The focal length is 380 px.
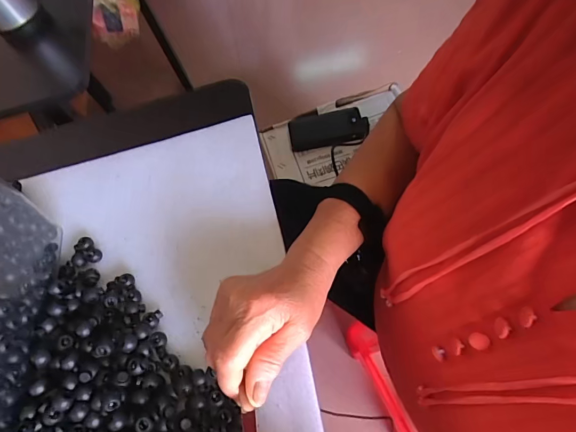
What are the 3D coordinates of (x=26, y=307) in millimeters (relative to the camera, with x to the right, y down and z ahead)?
(-239, 84, 345)

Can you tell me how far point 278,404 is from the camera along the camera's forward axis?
1.063 feet

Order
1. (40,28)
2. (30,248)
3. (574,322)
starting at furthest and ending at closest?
(40,28), (30,248), (574,322)

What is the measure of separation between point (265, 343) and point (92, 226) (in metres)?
0.26

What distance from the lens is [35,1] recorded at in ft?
2.03

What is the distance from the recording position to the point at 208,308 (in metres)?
0.37

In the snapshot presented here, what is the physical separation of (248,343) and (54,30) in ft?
2.23

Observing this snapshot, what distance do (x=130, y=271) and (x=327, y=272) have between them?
213 millimetres

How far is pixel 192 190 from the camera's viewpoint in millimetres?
437

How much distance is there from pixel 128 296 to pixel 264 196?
17.3 centimetres

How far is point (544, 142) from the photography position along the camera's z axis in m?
0.21

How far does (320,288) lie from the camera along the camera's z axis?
0.32 m

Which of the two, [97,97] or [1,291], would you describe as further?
[97,97]

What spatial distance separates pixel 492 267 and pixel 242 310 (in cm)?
17.2

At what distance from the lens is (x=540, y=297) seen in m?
0.21

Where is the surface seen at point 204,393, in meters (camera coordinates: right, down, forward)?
(-0.073, 0.155, 0.327)

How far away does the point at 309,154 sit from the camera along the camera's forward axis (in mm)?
802

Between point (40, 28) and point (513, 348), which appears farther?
point (40, 28)

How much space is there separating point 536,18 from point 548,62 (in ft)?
0.08

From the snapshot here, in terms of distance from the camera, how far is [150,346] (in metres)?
0.35

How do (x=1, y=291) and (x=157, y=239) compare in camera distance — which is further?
(x=157, y=239)

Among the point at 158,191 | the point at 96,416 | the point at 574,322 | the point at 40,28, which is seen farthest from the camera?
the point at 40,28

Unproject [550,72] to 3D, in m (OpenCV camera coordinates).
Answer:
(0.142, -0.078, 0.203)
